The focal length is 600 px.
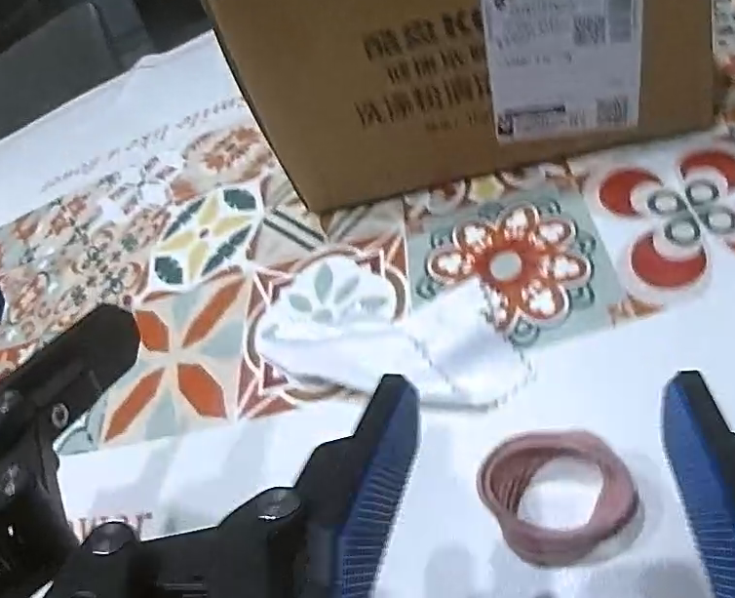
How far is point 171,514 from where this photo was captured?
0.812 ft

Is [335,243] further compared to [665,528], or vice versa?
[335,243]

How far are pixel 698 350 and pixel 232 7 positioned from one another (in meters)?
0.24

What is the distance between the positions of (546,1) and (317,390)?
19.6 cm

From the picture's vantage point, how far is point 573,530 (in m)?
0.17

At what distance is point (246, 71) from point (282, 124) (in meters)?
0.03

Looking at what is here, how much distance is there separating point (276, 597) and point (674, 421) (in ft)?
0.26

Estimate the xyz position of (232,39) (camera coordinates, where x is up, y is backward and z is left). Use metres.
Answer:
(0.116, -0.258, 0.069)

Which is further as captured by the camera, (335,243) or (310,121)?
(335,243)

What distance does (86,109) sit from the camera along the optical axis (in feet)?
2.29

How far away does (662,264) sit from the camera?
23.1cm

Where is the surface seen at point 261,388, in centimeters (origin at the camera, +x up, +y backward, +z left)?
(-4.1, -27.4, 5.0)

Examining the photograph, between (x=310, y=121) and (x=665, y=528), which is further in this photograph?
(x=310, y=121)

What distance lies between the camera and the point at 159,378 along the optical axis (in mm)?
305

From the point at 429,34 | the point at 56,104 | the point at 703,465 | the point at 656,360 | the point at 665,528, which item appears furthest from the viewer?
the point at 56,104

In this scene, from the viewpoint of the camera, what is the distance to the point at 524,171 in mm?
303

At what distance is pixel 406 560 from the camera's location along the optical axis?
0.20 meters

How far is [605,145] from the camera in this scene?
0.28 m

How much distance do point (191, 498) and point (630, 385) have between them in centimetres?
18.9

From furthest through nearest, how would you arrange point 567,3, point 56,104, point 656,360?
1. point 56,104
2. point 567,3
3. point 656,360

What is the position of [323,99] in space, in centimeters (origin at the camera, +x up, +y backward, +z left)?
(9.4, -28.0, 2.4)

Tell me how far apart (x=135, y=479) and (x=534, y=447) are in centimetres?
19.0

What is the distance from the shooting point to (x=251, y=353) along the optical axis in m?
0.29
